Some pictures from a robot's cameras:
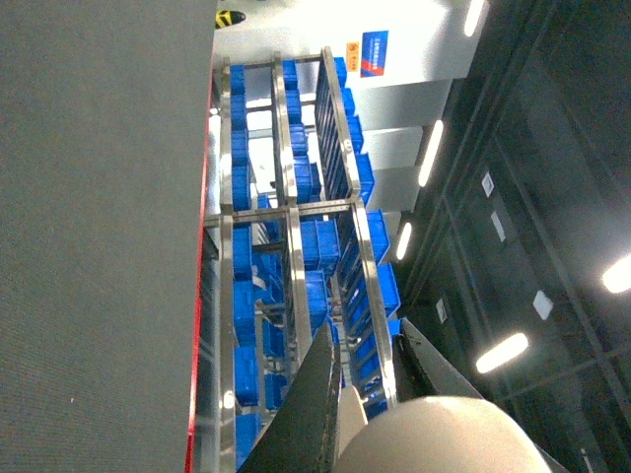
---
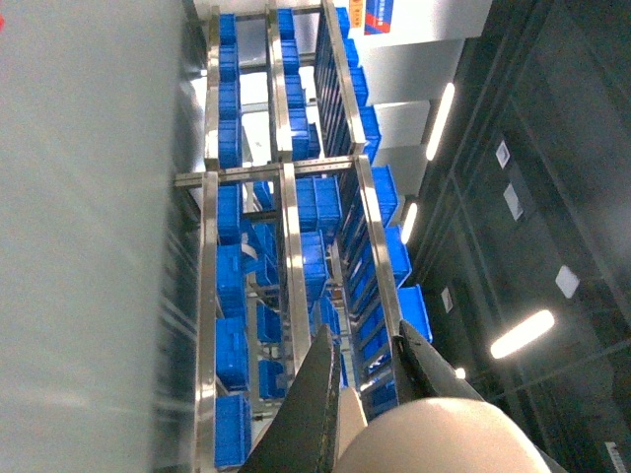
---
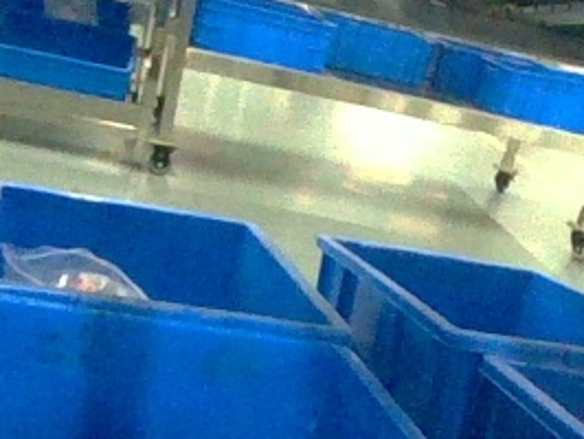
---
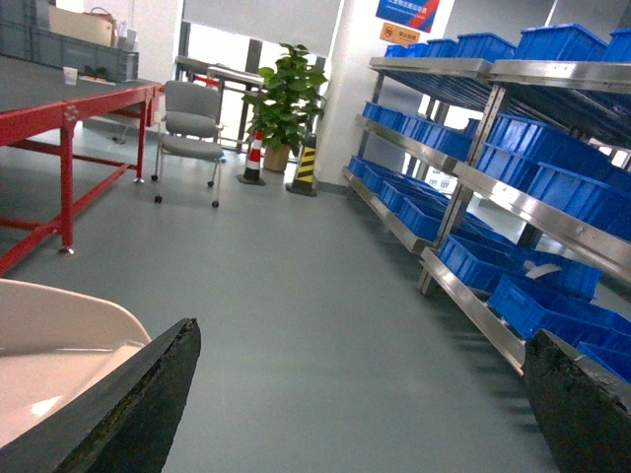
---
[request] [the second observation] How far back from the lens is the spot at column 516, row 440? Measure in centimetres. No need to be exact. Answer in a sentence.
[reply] The z-distance from the camera to the spot at column 516, row 440 is 6cm.
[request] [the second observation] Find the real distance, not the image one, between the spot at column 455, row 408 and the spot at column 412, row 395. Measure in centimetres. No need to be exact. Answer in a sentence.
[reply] Taking depth into account, the spot at column 455, row 408 and the spot at column 412, row 395 are 1cm apart.
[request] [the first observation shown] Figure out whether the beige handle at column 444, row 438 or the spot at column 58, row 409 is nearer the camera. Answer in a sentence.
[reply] Out of the spot at column 58, row 409 and the beige handle at column 444, row 438, closest to the camera is the beige handle at column 444, row 438.
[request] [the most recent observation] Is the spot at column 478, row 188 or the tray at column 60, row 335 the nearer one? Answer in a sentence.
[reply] For the spot at column 478, row 188 versus the tray at column 60, row 335, closer to the camera is the tray at column 60, row 335.
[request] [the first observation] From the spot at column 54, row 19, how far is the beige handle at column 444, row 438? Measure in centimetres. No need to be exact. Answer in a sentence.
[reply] As the crow flies, the spot at column 54, row 19 to the beige handle at column 444, row 438 is 46cm.
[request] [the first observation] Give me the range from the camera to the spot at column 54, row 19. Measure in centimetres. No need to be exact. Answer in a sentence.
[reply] The depth of the spot at column 54, row 19 is 36cm.
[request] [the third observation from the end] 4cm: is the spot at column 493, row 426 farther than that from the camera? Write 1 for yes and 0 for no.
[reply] 1
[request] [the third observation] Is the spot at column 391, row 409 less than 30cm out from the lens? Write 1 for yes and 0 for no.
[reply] 0
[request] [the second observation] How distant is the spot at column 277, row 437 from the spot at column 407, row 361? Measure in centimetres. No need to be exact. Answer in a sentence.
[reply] The segment joining the spot at column 407, row 361 and the spot at column 277, row 437 has a length of 3cm.
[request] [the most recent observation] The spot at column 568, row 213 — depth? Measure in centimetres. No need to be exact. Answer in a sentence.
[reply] The spot at column 568, row 213 is at a depth of 164cm.
